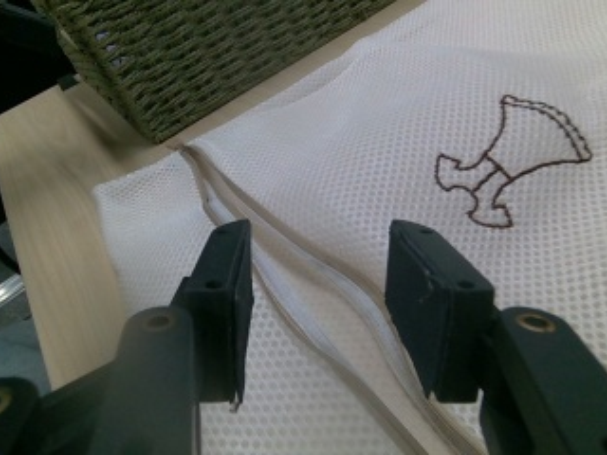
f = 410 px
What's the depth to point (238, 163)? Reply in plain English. Looking through the camera, point (238, 163) is about 253 mm away.
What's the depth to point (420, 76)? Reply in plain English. Looking through the camera, point (420, 76) is about 258 mm away.
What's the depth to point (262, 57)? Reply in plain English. Looking through the camera, point (262, 57) is about 358 mm away.
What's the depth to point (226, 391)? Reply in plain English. Looking through the camera, point (226, 391) is about 78 mm away.
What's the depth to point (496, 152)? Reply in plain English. Looking through the camera, point (496, 152) is about 205 mm away.
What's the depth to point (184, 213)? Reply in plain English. Looking through the camera, point (184, 213) is about 259 mm away.
